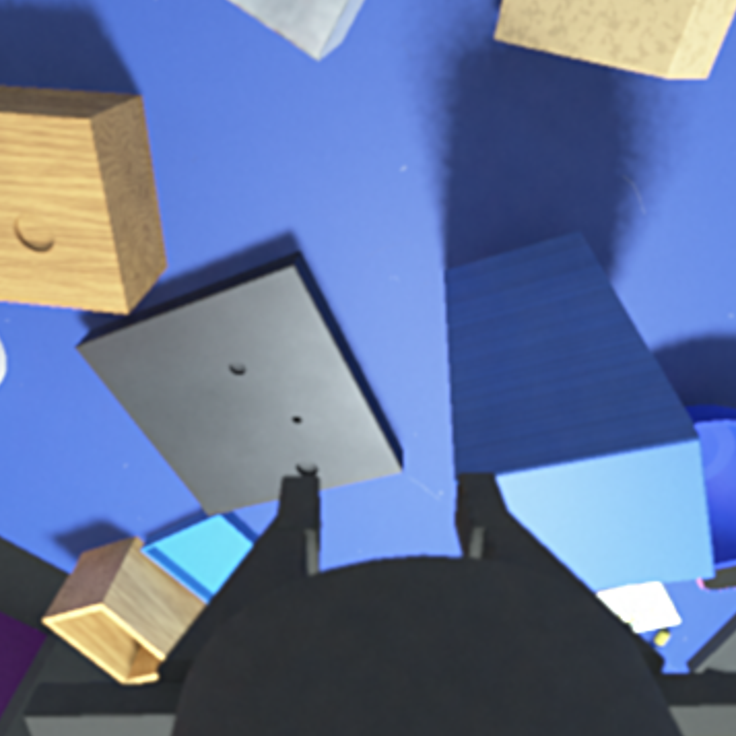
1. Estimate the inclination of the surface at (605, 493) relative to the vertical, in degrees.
Roughly 90 deg.
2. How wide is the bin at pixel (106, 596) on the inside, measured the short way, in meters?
Roughly 0.053m.
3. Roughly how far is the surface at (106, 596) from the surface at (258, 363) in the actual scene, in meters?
Roughly 0.225m.
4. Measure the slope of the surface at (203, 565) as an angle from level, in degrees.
Roughly 0 deg.
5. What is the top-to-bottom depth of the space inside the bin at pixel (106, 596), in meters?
Roughly 0.054m.
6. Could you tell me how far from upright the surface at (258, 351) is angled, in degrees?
Roughly 90 deg.
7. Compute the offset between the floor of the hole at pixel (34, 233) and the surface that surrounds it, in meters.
Roughly 0.004m.
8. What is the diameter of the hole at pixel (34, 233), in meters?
Roughly 0.019m.
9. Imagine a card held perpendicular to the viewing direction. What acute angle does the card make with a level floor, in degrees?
Roughly 36 deg.
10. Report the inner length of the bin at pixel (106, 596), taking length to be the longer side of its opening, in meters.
Roughly 0.085m.
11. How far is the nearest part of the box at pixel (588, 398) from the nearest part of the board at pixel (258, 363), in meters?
Roughly 0.061m.
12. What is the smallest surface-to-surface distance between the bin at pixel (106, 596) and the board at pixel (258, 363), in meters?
Roughly 0.091m.
